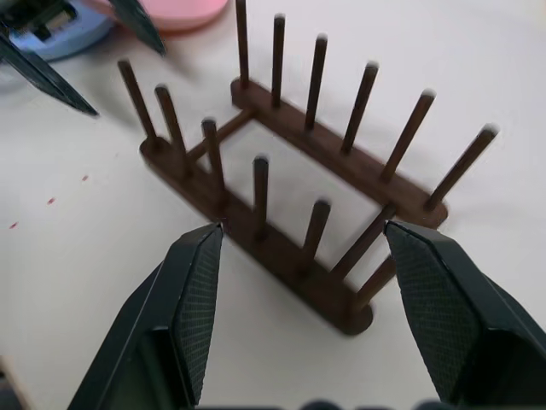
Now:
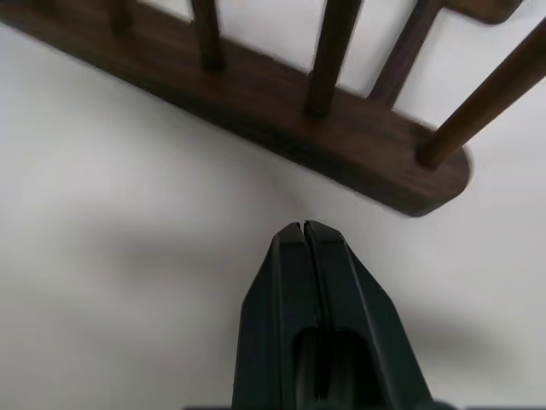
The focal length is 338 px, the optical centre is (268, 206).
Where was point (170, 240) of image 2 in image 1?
[220, 318]
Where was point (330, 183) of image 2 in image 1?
[311, 308]
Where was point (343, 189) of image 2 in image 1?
[317, 313]
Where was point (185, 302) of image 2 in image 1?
[220, 354]
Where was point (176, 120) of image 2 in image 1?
[238, 253]
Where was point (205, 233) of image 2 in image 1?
[238, 319]
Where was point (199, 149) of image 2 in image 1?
[246, 272]
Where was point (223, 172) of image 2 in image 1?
[255, 288]
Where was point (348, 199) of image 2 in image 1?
[318, 319]
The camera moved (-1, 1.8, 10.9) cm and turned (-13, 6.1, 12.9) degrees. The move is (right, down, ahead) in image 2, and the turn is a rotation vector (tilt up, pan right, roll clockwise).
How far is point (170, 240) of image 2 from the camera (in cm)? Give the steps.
Match in image 1: (220, 318)
Lens distortion: small
Without the rotation = (220, 318) rotated by (13, -6.1, -12.9) degrees = (203, 251)
Disparity in x = 203 - 170 = 33 px
Pixels from centre = 203 - 268 = -65 px
Depth = (focal length × move right - pixels from centre × move ahead) / disparity = (338 × (-1) - (-65) × 10.9) / 33 = (-338 - (-708.5)) / 33 = 370.5 / 33 = 11.2 cm
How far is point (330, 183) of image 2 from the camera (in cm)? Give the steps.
Match in image 1: (311, 308)
Lens distortion: small
Without the rotation = (311, 308) rotated by (13, -6.1, -12.9) degrees = (286, 221)
Disparity in x = 286 - 330 = -44 px
Pixels from centre = 286 - 268 = 18 px
Depth = (focal length × move right - pixels from centre × move ahead) / disparity = (338 × (-1) - 18 × 10.9) / (-44) = (-338 - 196.2) / (-44) = -534.2 / (-44) = 12.1 cm
